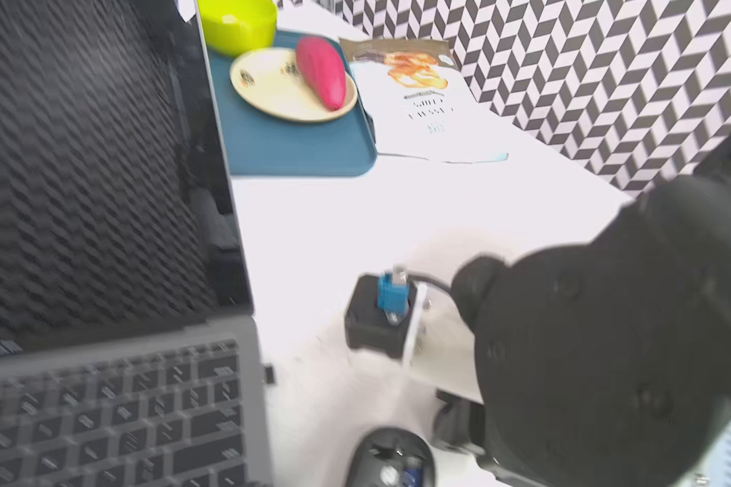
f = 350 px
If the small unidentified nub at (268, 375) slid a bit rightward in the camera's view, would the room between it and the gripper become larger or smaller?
Smaller

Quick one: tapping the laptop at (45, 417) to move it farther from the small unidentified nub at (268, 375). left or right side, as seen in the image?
Right

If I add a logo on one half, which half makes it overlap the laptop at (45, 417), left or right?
Left

